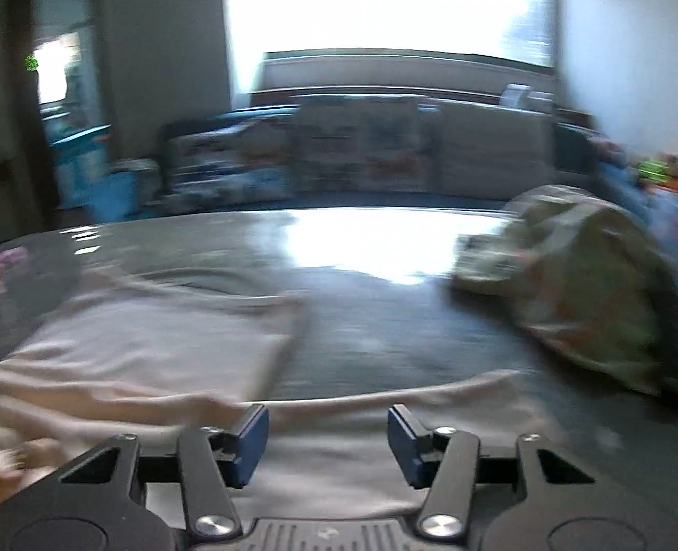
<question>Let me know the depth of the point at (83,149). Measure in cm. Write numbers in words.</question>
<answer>Two hundred eighty-seven centimetres</answer>
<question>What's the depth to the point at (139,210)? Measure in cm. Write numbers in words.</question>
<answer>One hundred sixty-one centimetres</answer>
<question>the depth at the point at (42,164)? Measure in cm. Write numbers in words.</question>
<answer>Two hundred nine centimetres</answer>
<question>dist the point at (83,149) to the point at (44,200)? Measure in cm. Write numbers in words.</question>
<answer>Ninety-five centimetres</answer>
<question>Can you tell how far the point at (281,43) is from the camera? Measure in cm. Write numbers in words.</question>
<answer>Two hundred thirty-three centimetres</answer>
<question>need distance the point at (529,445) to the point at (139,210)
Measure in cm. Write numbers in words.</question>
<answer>One hundred eighty-five centimetres</answer>
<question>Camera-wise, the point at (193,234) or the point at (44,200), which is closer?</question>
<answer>The point at (193,234)</answer>
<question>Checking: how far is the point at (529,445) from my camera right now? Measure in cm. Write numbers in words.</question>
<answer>Seven centimetres</answer>
